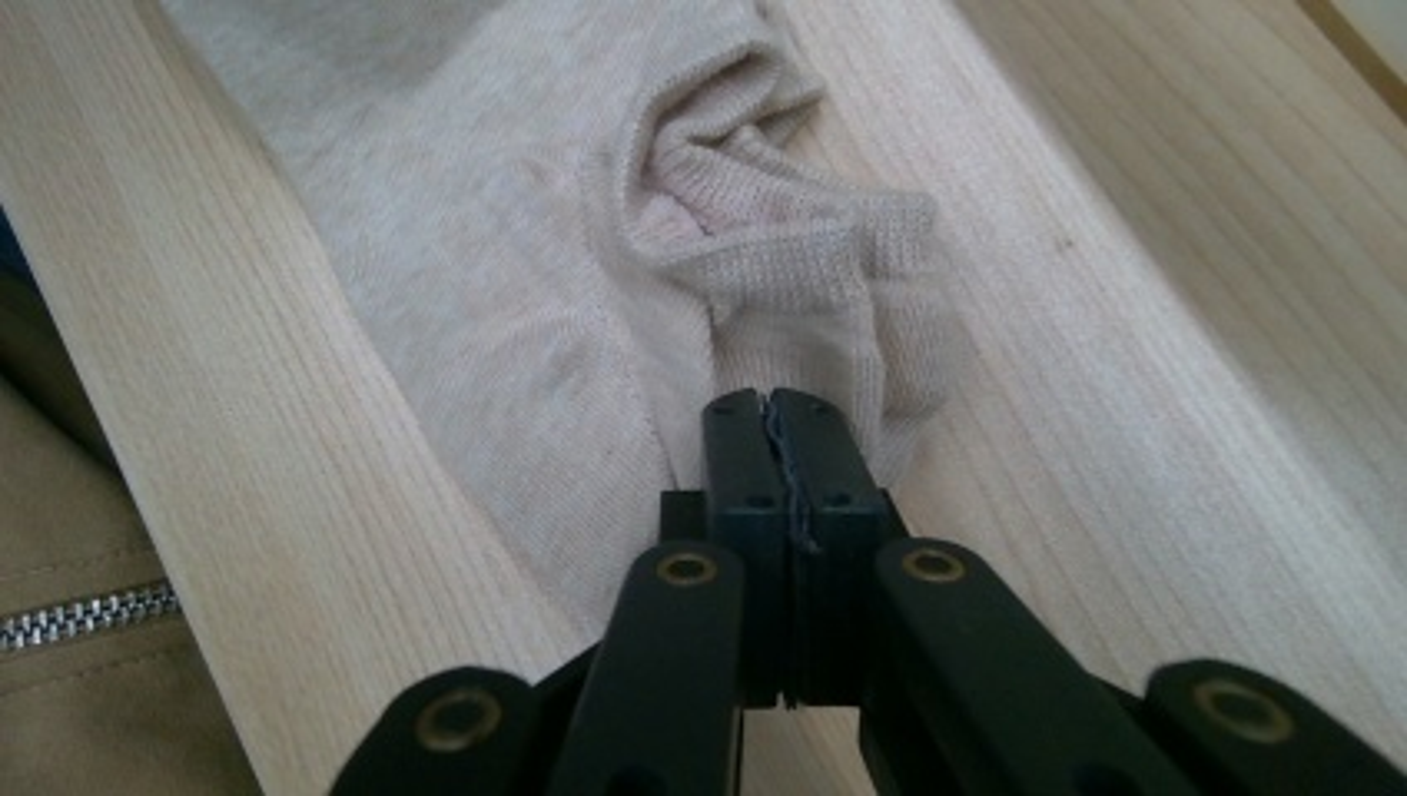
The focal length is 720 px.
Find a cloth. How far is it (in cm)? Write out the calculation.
Pixel: (602, 263)
Edges: (373, 334), (805, 73)
Size in the image = √((805 - 373)² + (334 - 73)²) = 505 px
Real size ≈ 8.8 cm
Depth = focal length × real size / size in the image = 720 × 8.8 / 505 = 12.5 cm
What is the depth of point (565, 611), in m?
0.117
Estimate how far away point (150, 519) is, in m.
0.127
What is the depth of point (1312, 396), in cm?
11.0
